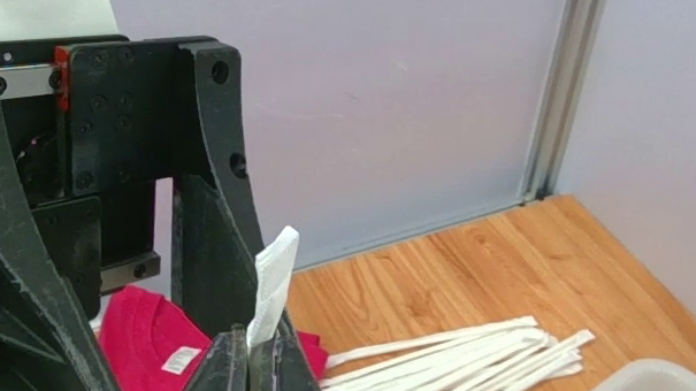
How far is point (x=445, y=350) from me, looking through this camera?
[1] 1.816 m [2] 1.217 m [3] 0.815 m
[3] 0.815 m
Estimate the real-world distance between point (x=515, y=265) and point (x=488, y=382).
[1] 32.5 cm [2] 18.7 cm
[2] 18.7 cm
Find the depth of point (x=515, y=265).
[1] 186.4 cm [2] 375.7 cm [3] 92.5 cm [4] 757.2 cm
[3] 92.5 cm
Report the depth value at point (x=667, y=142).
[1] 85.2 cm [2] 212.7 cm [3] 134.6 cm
[1] 85.2 cm
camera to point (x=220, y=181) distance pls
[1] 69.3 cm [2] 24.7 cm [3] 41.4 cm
[2] 24.7 cm
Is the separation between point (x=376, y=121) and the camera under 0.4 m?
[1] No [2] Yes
[1] No
